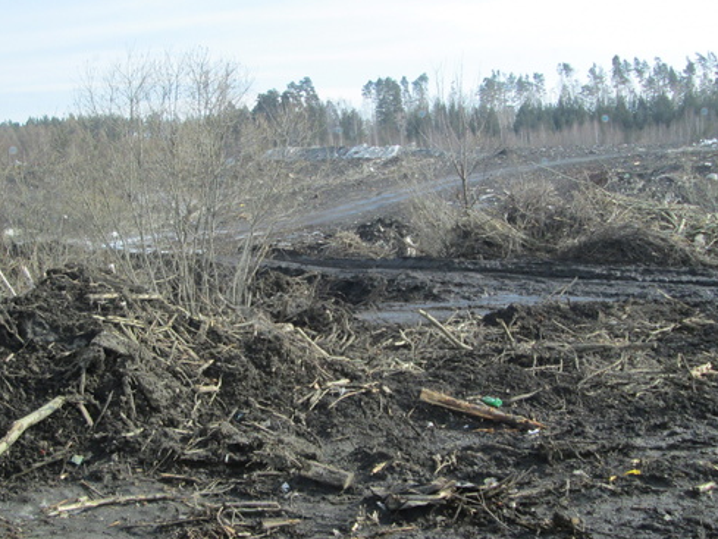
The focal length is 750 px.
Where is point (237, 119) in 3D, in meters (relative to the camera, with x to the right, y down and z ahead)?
(-1.53, -1.88, 9.34)

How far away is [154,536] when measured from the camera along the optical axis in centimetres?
418

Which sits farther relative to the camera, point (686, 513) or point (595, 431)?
point (595, 431)

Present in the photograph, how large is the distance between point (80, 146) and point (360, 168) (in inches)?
1138

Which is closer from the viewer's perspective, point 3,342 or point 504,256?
point 3,342

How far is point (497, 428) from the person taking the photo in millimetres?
6323

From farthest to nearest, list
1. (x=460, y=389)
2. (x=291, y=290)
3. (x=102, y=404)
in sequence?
(x=291, y=290) → (x=460, y=389) → (x=102, y=404)

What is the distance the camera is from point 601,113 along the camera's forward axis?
61571 millimetres

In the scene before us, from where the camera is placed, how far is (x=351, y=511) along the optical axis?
15.2 ft

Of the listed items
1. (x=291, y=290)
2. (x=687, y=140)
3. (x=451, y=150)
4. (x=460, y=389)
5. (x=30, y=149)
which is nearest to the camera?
(x=460, y=389)

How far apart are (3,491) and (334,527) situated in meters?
2.17

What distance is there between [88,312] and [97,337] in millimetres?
823

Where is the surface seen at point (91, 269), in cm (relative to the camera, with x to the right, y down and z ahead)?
(-295, 0, 809)

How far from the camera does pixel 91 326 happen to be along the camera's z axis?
618 cm

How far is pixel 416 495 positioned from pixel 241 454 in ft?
4.58

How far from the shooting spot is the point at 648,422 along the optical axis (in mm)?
6440

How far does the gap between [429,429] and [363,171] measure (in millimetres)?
32440

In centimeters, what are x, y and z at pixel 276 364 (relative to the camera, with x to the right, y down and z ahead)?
(-74, 85, 673)

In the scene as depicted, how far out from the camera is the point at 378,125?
210 ft

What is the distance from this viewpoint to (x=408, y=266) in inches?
651

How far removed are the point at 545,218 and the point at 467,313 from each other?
760 cm

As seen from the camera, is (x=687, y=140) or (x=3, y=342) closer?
(x=3, y=342)

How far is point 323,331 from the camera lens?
928 cm
